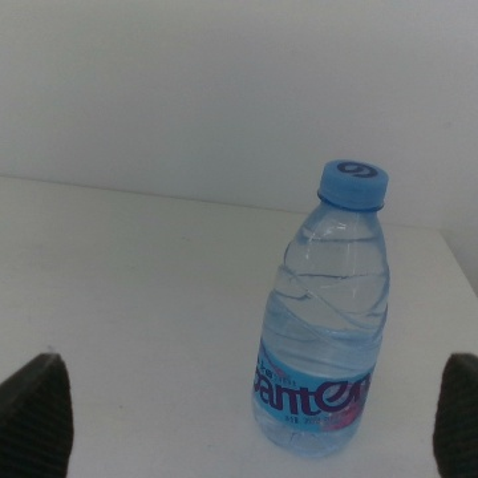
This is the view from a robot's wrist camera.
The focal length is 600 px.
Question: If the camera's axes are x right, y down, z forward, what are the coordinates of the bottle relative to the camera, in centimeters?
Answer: [5.2, 3.1, 30.1]

